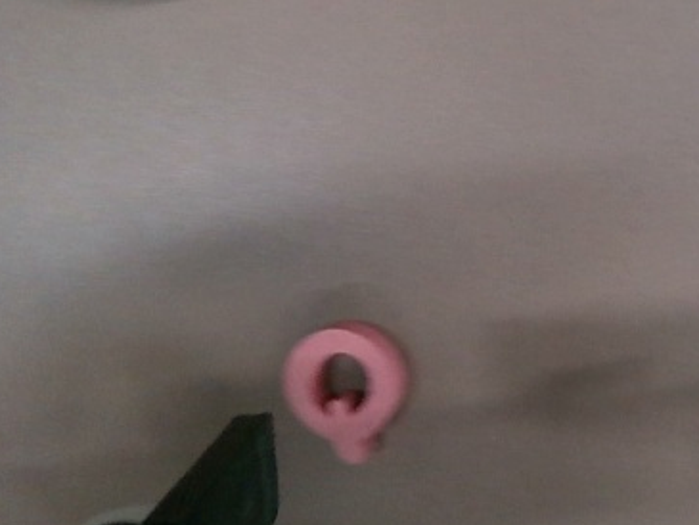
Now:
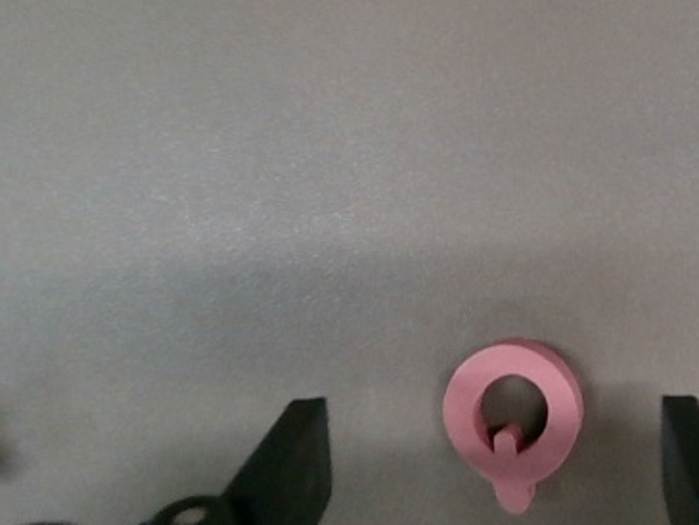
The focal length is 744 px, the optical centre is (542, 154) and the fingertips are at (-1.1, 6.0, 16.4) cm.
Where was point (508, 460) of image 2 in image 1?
[343, 422]
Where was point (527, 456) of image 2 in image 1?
[360, 416]
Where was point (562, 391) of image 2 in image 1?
[378, 361]
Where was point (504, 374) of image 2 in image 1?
[329, 353]
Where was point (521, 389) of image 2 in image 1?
[350, 361]
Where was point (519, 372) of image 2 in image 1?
[341, 350]
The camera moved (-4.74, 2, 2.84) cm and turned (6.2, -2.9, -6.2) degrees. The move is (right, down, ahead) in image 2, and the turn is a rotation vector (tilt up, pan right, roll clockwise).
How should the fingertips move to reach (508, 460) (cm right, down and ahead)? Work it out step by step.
In image 1: (343, 422)
Lens distortion: small
Corrected for the turn = (343, 422) rotated by (-6.2, 2.9, 6.2) degrees = (342, 490)
Disparity in x = 342 - 508 = -166 px
Pixels from centre = 342 - 542 = -200 px
Depth = (focal length × move right - pixels from centre × move ahead) / disparity = (744 × (-4.74) - (-200) × 2.84) / (-166) = (-3526.56 - (-568)) / (-166) = -2958.56 / (-166) = 17.8 cm
Right of the camera = (x - centre x) × depth / focal length = (508 - 542) × 17.8 / 744 = -0.8 cm
Down from the camera = (y - centre y) × depth / focal length = (460 - 154) × 17.8 / 744 = 7.3 cm
Offset = (right, down, depth) - fingertips = (-0.8, 7.3, 17.8) - (-1.1, 6.0, 16.4) = (0.3, 1.3, 1.4) cm
Between the fingers? maybe
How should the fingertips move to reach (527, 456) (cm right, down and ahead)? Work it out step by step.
In image 1: (360, 416)
Lens distortion: small
Corrected for the turn = (360, 416) rotated by (-6.2, 2.9, 6.2) degrees = (360, 486)
Disparity in x = 360 - 527 = -167 px
Pixels from centre = 360 - 542 = -182 px
Depth = (focal length × move right - pixels from centre × move ahead) / disparity = (744 × (-4.74) - (-182) × 2.84) / (-167) = (-3526.56 - (-516.88)) / (-167) = -3009.68 / (-167) = 18.0 cm
Right of the camera = (x - centre x) × depth / focal length = (527 - 542) × 18.0 / 744 = -0.4 cm
Down from the camera = (y - centre y) × depth / focal length = (456 - 154) × 18.0 / 744 = 7.3 cm
Offset = (right, down, depth) - fingertips = (-0.4, 7.3, 18.0) - (-1.1, 6.0, 16.4) = (0.7, 1.3, 1.6) cm
Between the fingers? maybe
